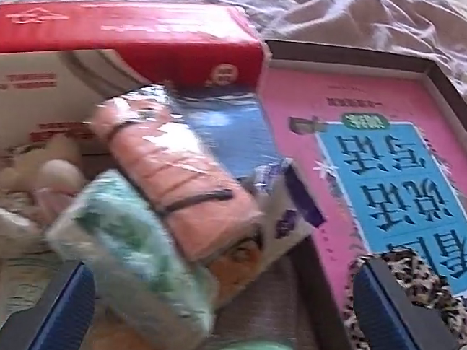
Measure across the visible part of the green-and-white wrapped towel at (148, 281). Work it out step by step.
Physical size ≈ 7.7 cm
Edges: (74, 198), (202, 342)
Apparent size = √((202 - 74)² + (342 - 198)²) = 193 px
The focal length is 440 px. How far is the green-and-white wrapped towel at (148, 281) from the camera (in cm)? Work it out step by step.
Distance from the camera = focal length × physical size / apparent size = 440 × 7.7 / 193 = 17.6 cm
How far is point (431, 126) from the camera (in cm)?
39.9
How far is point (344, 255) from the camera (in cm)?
28.1
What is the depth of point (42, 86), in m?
0.243
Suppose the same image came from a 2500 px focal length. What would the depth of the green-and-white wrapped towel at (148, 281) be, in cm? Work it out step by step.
Distance from the camera = focal length × physical size / apparent size = 2500 × 7.7 / 193 = 99.7 cm
